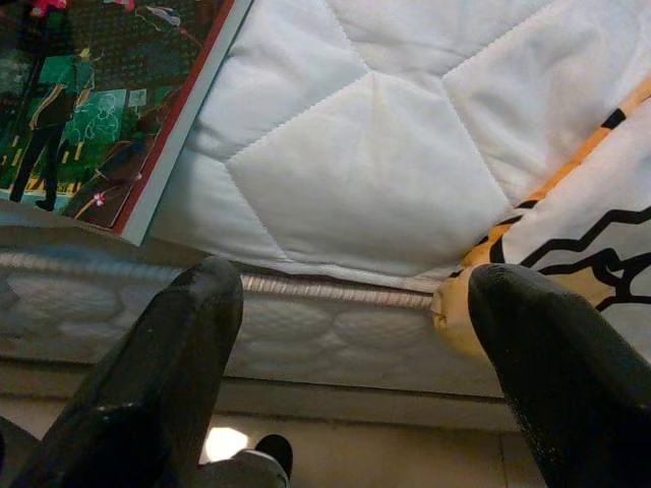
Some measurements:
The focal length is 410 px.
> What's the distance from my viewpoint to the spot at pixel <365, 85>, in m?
0.192
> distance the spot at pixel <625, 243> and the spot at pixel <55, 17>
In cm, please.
28.3
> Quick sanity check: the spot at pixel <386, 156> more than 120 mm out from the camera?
yes
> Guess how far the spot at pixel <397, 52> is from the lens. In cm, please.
19.6
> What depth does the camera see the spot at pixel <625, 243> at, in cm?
19.2
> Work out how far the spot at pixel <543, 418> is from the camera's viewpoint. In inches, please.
2.8
